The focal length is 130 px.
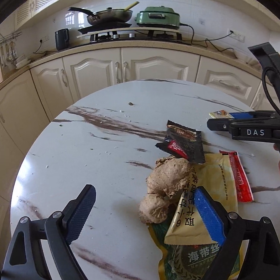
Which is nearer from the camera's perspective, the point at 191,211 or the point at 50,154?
the point at 191,211

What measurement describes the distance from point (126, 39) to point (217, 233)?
893mm

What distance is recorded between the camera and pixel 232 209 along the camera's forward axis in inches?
4.31

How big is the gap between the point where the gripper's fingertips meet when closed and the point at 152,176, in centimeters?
1.2

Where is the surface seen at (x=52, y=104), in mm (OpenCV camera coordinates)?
(-774, -329, 1015)

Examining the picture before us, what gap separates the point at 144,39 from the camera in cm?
66.1

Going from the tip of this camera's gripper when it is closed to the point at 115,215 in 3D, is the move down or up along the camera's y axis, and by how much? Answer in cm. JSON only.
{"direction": "down", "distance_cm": 3.6}

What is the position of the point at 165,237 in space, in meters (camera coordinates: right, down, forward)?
(0.022, 0.088, 0.102)

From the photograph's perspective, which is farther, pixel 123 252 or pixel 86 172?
pixel 86 172

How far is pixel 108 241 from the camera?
11.0 cm

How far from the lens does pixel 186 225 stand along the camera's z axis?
103 mm

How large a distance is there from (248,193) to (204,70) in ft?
2.338

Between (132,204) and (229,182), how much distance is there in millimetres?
117

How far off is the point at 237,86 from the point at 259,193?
754mm

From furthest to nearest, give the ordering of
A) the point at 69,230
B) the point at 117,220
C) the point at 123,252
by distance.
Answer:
the point at 117,220 > the point at 123,252 > the point at 69,230

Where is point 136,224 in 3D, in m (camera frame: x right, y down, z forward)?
(-0.004, 0.086, 0.124)

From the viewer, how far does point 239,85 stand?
62.0cm

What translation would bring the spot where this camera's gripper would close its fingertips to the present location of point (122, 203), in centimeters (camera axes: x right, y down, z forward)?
(-2.5, 2.5, 1.3)

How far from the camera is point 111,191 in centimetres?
15.1

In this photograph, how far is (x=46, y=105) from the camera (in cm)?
103.6

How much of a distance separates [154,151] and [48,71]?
1.065 meters

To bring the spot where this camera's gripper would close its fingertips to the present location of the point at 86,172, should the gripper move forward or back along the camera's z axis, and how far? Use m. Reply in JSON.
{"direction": "forward", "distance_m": 0.041}

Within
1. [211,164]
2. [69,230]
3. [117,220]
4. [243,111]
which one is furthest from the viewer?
[243,111]

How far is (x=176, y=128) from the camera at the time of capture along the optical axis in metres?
0.214

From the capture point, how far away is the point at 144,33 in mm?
803

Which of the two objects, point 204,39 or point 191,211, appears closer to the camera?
point 191,211

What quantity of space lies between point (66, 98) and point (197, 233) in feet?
3.765
